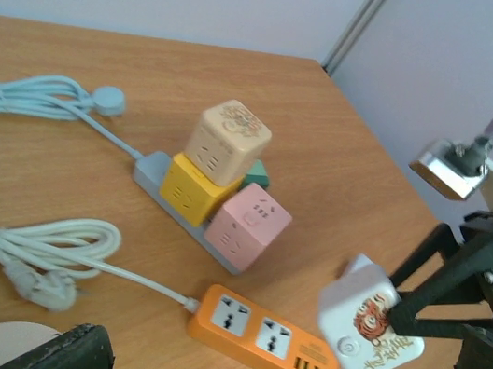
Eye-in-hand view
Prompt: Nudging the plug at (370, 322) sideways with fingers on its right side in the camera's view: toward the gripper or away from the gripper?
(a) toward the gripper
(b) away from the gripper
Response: (a)

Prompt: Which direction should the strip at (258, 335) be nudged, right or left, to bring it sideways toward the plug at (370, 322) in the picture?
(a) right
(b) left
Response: (a)

